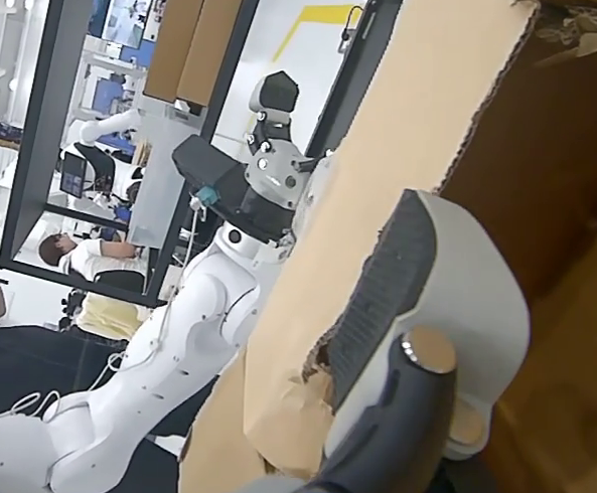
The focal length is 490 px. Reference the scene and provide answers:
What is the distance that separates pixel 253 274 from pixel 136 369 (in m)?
0.193

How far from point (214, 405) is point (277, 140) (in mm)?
258

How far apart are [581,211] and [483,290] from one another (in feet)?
0.885

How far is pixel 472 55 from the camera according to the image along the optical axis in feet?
0.598

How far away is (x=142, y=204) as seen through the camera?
954 mm

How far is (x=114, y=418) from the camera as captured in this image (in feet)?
1.946

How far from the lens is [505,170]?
12.00 inches

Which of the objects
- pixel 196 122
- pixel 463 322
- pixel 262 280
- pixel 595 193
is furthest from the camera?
pixel 196 122

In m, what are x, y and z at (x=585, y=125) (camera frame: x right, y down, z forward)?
(0.151, -0.065, 0.298)

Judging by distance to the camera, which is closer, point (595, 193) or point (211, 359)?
point (595, 193)

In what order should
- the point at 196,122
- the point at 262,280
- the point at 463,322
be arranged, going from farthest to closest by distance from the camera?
the point at 196,122 → the point at 262,280 → the point at 463,322

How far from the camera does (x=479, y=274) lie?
95 mm

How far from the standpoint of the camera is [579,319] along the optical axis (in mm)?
332

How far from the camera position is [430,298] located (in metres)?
0.091

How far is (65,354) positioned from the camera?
0.921 metres

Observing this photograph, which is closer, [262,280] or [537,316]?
[537,316]

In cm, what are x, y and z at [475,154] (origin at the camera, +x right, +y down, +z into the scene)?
(9.5, -4.9, 29.5)

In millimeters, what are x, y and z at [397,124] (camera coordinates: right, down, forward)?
(42, -51, 225)

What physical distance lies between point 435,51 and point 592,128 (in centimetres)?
13.7

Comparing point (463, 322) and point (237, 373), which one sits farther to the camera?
point (237, 373)

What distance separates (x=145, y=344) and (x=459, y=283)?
1.744 feet

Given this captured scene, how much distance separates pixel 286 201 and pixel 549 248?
0.220m

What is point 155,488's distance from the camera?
0.908m
